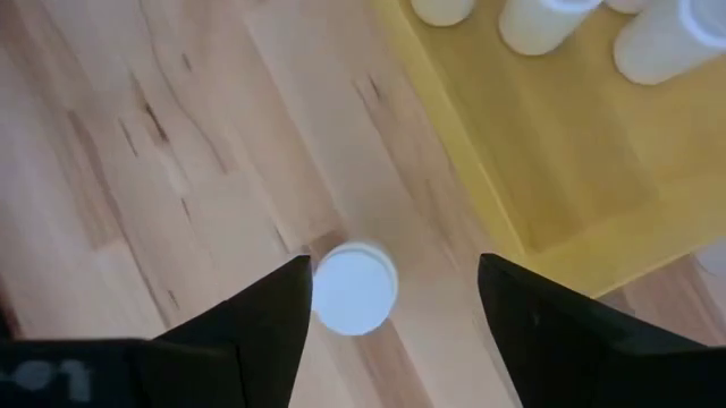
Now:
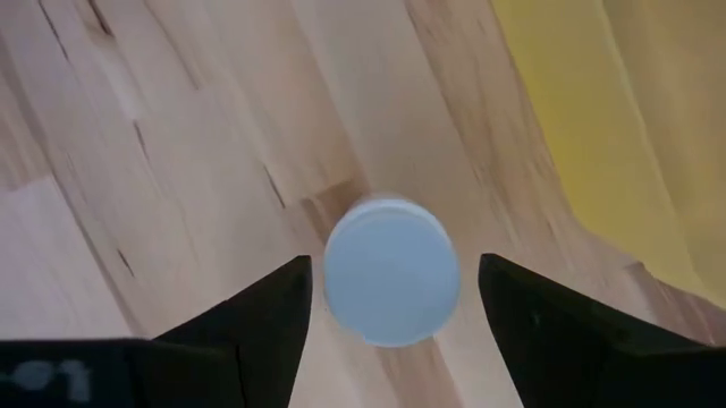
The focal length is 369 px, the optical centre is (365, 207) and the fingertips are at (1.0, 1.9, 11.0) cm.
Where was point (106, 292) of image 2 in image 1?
[158, 322]
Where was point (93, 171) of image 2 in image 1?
[152, 234]
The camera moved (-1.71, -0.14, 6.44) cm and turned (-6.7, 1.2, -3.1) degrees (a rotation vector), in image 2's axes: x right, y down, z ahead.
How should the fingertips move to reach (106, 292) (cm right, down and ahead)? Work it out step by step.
In image 1: (158, 322)
Lens distortion: small
Corrected for the turn = (158, 322) rotated by (6.7, -1.2, 3.1) degrees = (149, 266)
Disparity in x = 149 - 106 = 43 px
Pixels from centre = 149 - 365 = -216 px
Depth = (focal length * move right - pixels from centre * move ahead) / disparity = (369 * (-1.71) - (-216) * 6.44) / 43 = (-630.99 - (-1391.04)) / 43 = 760.05 / 43 = 17.7 cm
Right of the camera ≈ -12.6 cm
Down from the camera ≈ 4.1 cm
From the fingertips = (right, down, depth) - fingertips = (-12.6, 4.1, 17.7) - (1.0, 1.9, 11.0) = (-13.6, 2.2, 6.7) cm
If I closed now, would that point be between the fingertips? no
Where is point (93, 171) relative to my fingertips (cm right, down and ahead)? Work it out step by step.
In image 1: (152, 234)
Lens distortion: small
Corrected for the turn = (152, 234) rotated by (6.7, -1.2, 3.1) degrees = (142, 179)
Disparity in x = 142 - 93 = 49 px
Pixels from centre = 142 - 365 = -223 px
Depth = (focal length * move right - pixels from centre * move ahead) / disparity = (369 * (-1.71) - (-223) * 6.44) / 49 = (-630.99 - (-1436.12)) / 49 = 805.13 / 49 = 16.4 cm
Right of the camera = (x - centre x) * depth / focal length = (93 - 365) * 16.4 / 369 = -12.1 cm
Down from the camera = (y - centre y) * depth / focal length = (171 - 207) * 16.4 / 369 = -1.6 cm
From the fingertips = (right, down, depth) - fingertips = (-12.1, -1.6, 16.4) - (1.0, 1.9, 11.0) = (-13.1, -3.5, 5.4) cm
If I closed now, would that point be between the fingertips? no
